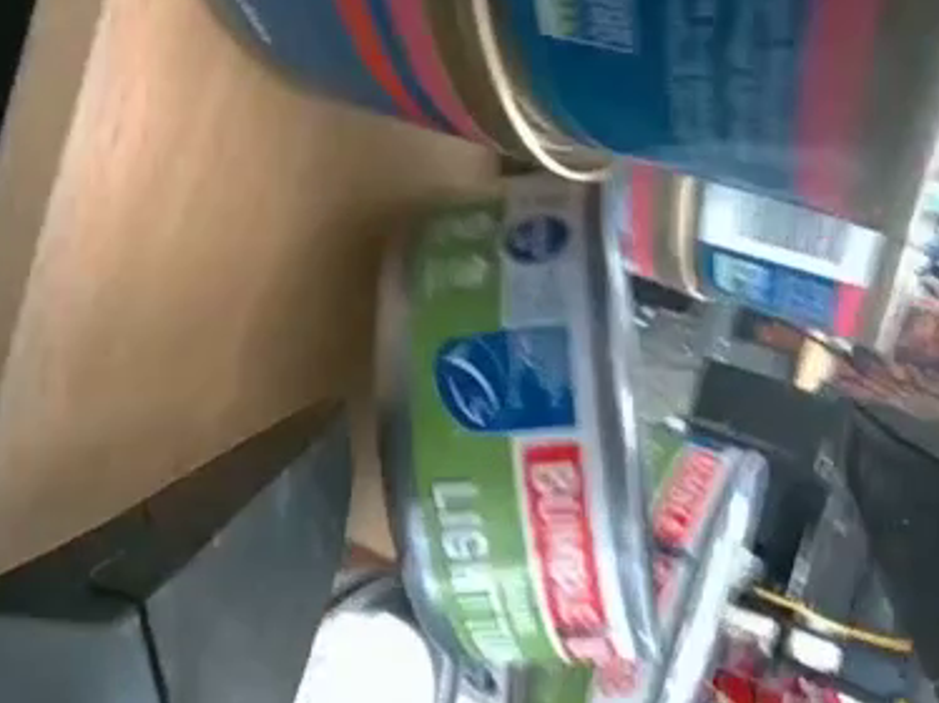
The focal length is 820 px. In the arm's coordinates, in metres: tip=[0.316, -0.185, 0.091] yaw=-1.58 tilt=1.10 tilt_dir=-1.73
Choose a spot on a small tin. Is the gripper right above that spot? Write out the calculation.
Small tin: pixel (525, 450)
Spot straight below the gripper: (596, 426)
Offset right in the image ≈ -0.006 m
Offset up in the image ≈ -0.003 m
Image right, in the arm's axes = (cos(yaw), sin(yaw)) = (cos(-1.58), sin(-1.58)) = (-0.009, -1.000)
Image up, in the arm's axes = (-sin(yaw), cos(yaw)) = (1.000, -0.009)
Move = offset right × image right + offset up × image up = -0.006 × (-0.009, -1.000) + (-0.003) × (1.000, -0.009) = (-0.003, 0.006) m
Goal = tip + move = (0.316, -0.185) + (-0.003, 0.006) = (0.313, -0.179) m
Length of the move = √((-0.003)² + 0.006²) = 0.007 m
Lined up (within 0.02 m)? 0.007 < 0.02, so yes
